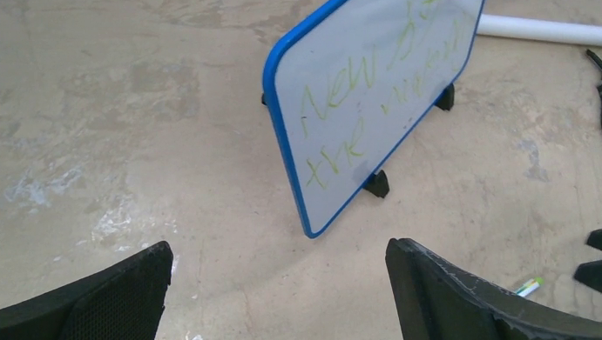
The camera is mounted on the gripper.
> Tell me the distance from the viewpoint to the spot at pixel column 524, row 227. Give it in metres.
about 0.405 m
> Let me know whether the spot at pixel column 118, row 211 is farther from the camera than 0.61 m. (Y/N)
N
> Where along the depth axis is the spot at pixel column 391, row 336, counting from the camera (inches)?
about 13.4 in
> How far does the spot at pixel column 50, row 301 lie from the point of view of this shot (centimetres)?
about 8.3 cm
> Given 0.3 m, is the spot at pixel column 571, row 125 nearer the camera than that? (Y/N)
N
